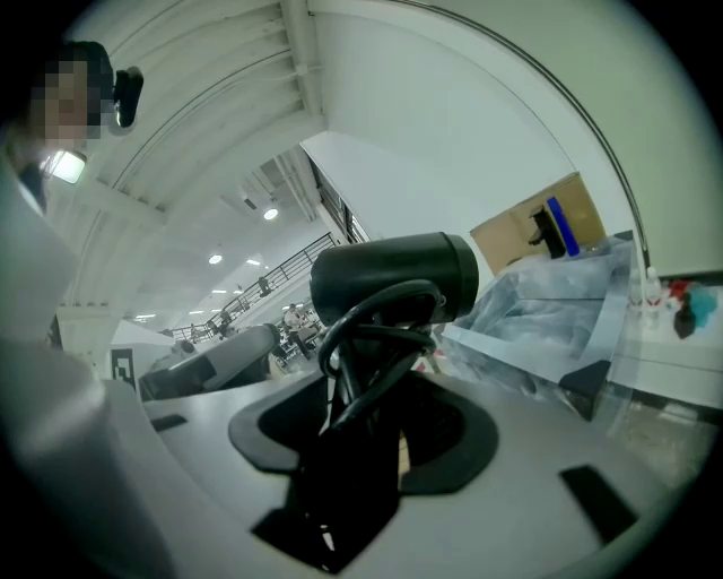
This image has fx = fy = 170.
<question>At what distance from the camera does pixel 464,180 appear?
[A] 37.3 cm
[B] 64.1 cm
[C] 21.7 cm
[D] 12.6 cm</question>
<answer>B</answer>
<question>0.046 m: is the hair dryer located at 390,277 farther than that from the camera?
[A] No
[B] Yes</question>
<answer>B</answer>
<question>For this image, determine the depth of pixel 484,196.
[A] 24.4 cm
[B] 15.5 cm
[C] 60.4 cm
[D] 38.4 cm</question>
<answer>C</answer>
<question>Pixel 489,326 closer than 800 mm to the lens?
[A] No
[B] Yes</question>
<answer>B</answer>
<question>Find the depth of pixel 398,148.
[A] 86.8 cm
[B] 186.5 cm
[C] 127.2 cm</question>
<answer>A</answer>
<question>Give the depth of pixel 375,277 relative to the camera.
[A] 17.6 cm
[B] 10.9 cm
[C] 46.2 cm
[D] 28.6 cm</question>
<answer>B</answer>
